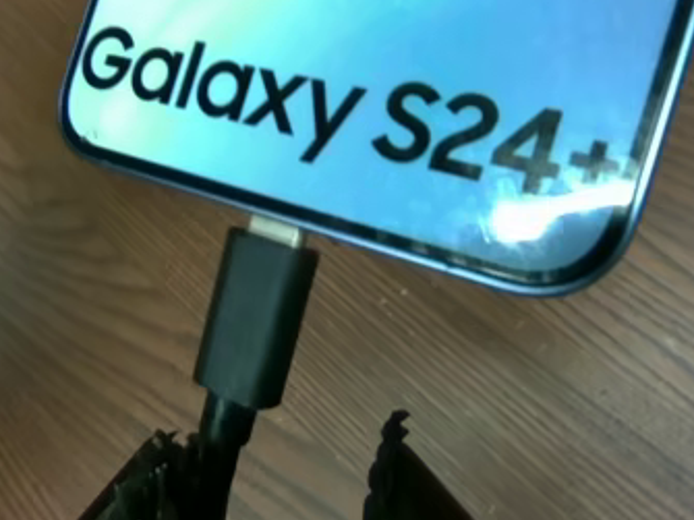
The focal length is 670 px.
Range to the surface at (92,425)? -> about 349 millimeters
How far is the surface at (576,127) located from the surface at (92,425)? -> about 338 millimeters
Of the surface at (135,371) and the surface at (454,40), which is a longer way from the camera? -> the surface at (135,371)
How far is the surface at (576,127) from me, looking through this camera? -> about 67 millimeters
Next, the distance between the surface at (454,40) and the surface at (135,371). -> about 315 millimeters
